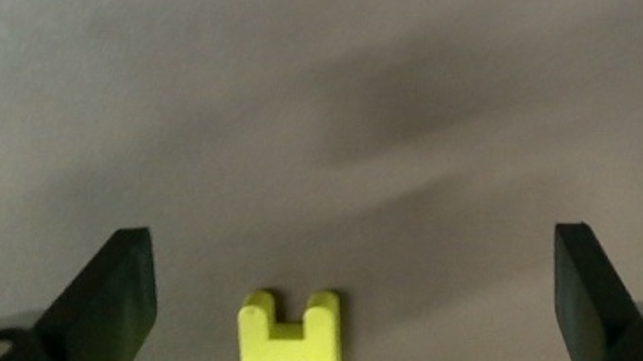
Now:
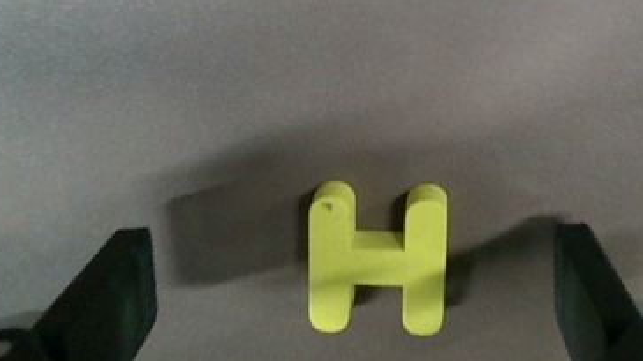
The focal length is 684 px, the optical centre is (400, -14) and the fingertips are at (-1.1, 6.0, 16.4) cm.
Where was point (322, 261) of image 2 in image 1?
[248, 349]
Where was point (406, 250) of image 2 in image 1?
[306, 341]
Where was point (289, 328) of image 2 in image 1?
out of view
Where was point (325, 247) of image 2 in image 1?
[249, 339]
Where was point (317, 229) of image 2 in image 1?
[244, 327]
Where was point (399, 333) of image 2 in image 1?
out of view
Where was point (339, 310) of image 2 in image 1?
out of view
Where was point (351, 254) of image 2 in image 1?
[268, 344]
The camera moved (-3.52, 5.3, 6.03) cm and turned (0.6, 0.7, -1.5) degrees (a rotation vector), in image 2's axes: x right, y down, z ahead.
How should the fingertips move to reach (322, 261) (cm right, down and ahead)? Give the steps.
Same point in image 1: (248, 349)
Lens distortion: small
Corrected for the turn = (248, 349) rotated by (-0.6, -0.7, 1.5) degrees = (229, 355)
Shift in y = 355 - 261 = 94 px
Pixels from centre = 355 - (-14) = 369 px
Depth = (focal length × move down - pixels from centre × move ahead) / shift = (684 × 5.3 - 369 × 6.03) / 94 = (3625.2 - 2225.07) / 94 = 1400.13 / 94 = 14.9 cm
Right of the camera = (x - centre x) × depth / focal length = (322 - 400) × 14.9 / 684 = -1.7 cm
Down from the camera = (y - centre y) × depth / focal length = (261 - (-14)) × 14.9 / 684 = 6.0 cm
From the fingertips = (right, down, depth) - fingertips = (-1.7, 6.0, 14.9) - (-1.1, 6.0, 16.4) = (-0.6, 0.0, -1.5) cm
Is that point where the fingertips would close? yes
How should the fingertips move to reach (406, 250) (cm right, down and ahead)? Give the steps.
Same point in image 1: (306, 341)
Lens distortion: small
Corrected for the turn = (306, 341) rotated by (-0.6, -0.7, 1.5) degrees = (287, 348)
Shift in x = 287 - 406 = -119 px
Pixels from centre = 287 - 400 = -113 px
Depth = (focal length × move right - pixels from centre × move ahead) / shift = (684 × (-3.52) - (-113) × 6.03) / (-119) = (-2407.68 - (-681.39)) / (-119) = -1726.29 / (-119) = 14.5 cm
Right of the camera = (x - centre x) × depth / focal length = (406 - 400) × 14.5 / 684 = 0.1 cm
Down from the camera = (y - centre y) × depth / focal length = (250 - (-14)) × 14.5 / 684 = 5.6 cm
From the fingertips = (right, down, depth) - fingertips = (0.1, 5.6, 14.5) - (-1.1, 6.0, 16.4) = (1.2, -0.4, -1.9) cm
Is that point where the fingertips would close? yes
